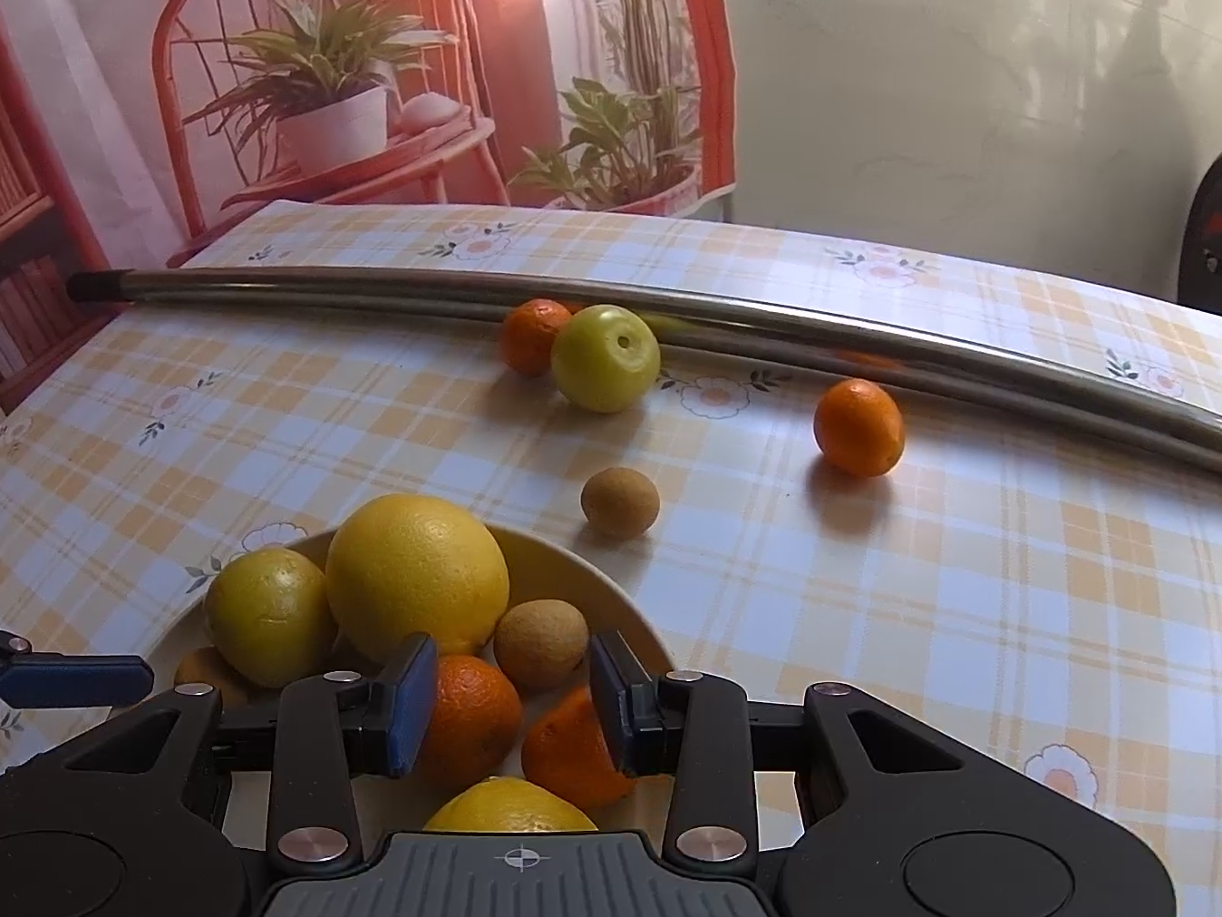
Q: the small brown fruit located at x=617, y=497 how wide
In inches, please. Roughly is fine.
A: Around 1 inch, I'd say.
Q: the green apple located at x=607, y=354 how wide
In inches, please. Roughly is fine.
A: Around 2 inches, I'd say.
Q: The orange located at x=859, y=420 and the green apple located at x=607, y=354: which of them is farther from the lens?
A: The green apple, I'd say.
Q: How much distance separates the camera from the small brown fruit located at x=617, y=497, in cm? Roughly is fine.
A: Close to 24 centimetres.
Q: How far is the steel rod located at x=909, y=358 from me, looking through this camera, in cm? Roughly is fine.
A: The depth is 26 centimetres.
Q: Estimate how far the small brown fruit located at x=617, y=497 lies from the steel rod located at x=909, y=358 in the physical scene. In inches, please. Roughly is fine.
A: Just about 6 inches.
